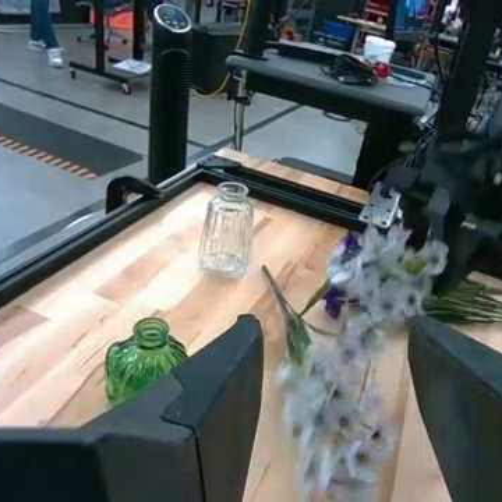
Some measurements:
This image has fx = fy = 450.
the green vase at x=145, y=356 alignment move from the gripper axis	left: 5.0 in, down: 5.4 in
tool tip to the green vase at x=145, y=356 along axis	8.0 in
